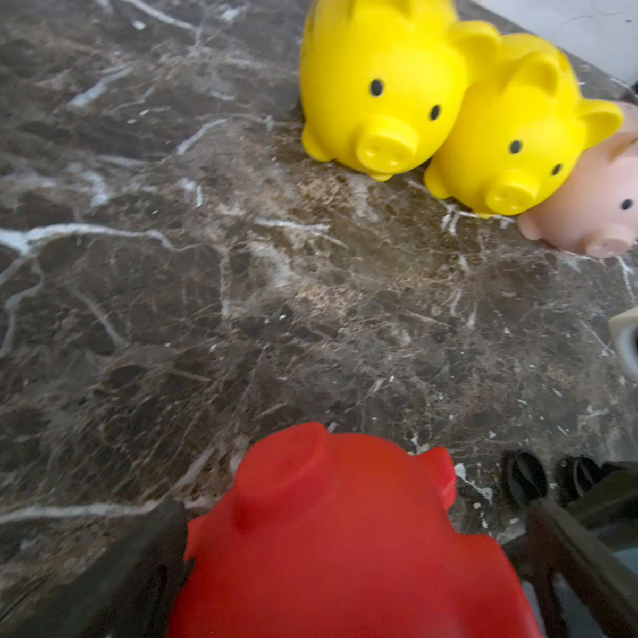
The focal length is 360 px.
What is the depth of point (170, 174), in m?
0.20
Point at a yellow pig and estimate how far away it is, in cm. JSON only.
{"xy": [392, 56], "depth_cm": 18.0}
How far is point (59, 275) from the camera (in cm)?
16.2
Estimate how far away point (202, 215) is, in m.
0.20
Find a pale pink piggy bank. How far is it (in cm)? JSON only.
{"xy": [622, 187], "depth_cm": 25.6}
